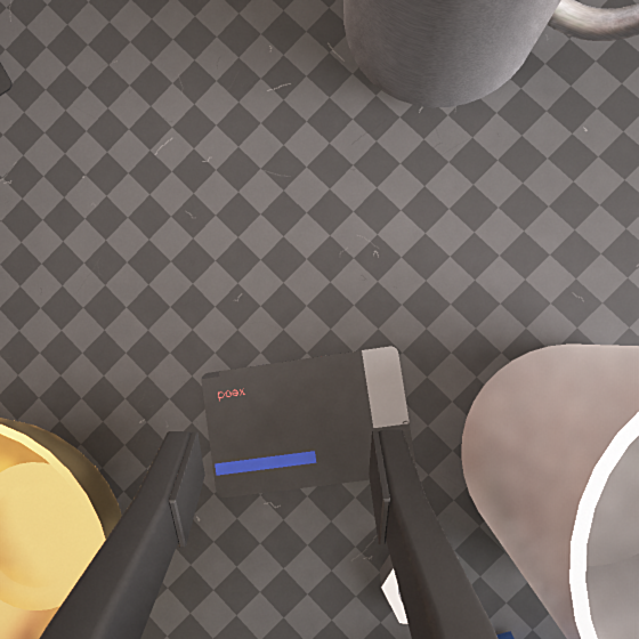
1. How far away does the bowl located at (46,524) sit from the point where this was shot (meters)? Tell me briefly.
0.197 meters, roughly.
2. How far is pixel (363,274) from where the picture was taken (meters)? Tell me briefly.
The camera is 0.194 meters from pixel (363,274).
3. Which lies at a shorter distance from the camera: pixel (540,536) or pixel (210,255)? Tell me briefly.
Pixel (540,536) is nearer.
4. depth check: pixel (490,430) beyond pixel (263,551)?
no
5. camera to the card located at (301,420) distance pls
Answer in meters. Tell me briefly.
Depth: 0.193 meters.
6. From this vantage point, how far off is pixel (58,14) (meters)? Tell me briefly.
I'd say 0.211 meters.
